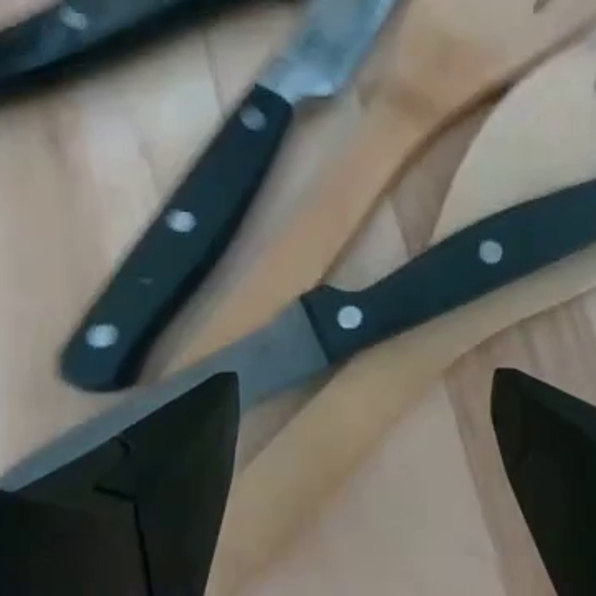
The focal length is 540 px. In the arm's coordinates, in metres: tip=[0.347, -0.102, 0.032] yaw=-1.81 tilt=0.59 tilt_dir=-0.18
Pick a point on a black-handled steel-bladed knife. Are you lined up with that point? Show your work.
Black-handled steel-bladed knife: at (333, 322)
Spot straight below the gripper: (366, 408)
Offset right in the image ~ -0.010 m
Offset up in the image ~ 0.022 m
Image right, in the arm's axes = (cos(yaw), sin(yaw)) = (cos(-1.81), sin(-1.81)) = (-0.237, -0.972)
Image up, in the arm's axes = (-sin(yaw), cos(yaw)) = (0.972, -0.237)
Move = offset right * image right + offset up * image up = -0.010 * (-0.237, -0.972) + 0.022 * (0.972, -0.237) = (0.024, 0.005) m
Goal = tip + move = (0.347, -0.102) + (0.024, 0.005) = (0.371, -0.097) m
Length of the move = sqrt(0.024**2 + 0.005**2) = 0.025 m
Lined up (within 0.02 m)? 0.025 >= 0.02, so no
